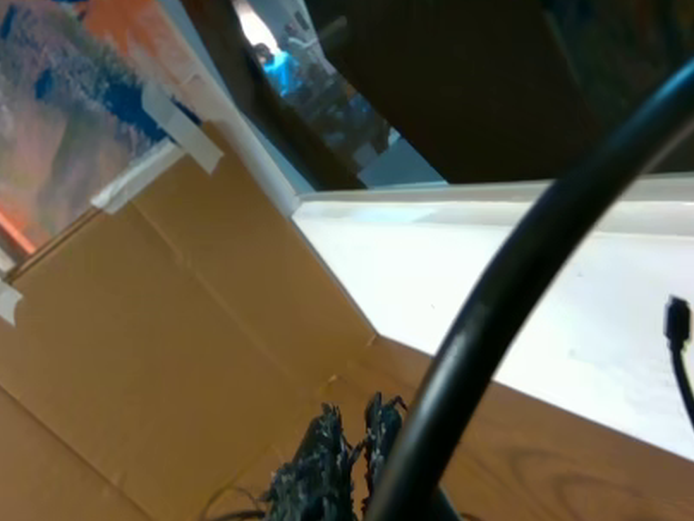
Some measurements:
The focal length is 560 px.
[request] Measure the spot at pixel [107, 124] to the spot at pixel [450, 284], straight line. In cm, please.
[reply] 70.3 centimetres or so.
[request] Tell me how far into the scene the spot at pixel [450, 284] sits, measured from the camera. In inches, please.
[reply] Somewhere near 32.5 inches.
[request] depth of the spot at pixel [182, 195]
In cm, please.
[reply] Approximately 110.3 centimetres.
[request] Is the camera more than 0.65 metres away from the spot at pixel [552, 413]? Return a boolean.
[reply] True
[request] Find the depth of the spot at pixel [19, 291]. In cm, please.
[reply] I'd estimate 99.2 centimetres.
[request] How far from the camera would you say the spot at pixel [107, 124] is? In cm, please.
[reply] 103.7 centimetres or so.
